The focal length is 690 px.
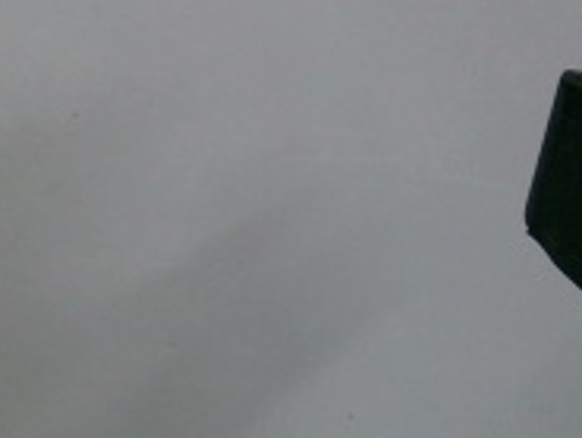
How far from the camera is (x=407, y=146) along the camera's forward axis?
8.84 inches

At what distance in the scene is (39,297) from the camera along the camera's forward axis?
168 mm

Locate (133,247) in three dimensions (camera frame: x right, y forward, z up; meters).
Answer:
(-0.043, 0.182, -0.008)

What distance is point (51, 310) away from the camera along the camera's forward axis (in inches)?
6.61

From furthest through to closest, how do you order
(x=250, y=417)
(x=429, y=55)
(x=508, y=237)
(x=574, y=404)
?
(x=429, y=55) > (x=508, y=237) > (x=574, y=404) > (x=250, y=417)

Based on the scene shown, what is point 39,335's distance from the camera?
0.16m

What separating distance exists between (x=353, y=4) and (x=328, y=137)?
65 mm

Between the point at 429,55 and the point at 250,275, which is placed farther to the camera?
the point at 429,55

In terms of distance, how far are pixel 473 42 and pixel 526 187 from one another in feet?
0.20

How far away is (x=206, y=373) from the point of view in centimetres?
17.1

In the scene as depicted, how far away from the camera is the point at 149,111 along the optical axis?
0.680ft

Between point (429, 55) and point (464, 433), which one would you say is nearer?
point (464, 433)

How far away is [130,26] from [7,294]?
103mm

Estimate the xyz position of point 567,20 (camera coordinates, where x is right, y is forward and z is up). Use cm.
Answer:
(10.4, 27.6, 7.6)

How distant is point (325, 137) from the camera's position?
21.9 cm

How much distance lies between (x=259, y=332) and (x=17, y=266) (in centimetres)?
6.5

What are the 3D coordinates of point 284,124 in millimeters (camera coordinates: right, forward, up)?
(-3, 217, 30)

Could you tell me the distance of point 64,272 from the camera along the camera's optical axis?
0.17 meters

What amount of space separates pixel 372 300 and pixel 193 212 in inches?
2.14

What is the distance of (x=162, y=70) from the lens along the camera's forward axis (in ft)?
0.71

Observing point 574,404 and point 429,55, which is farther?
point 429,55

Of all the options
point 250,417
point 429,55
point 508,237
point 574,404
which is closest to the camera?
point 250,417

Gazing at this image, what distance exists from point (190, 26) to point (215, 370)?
0.12 meters
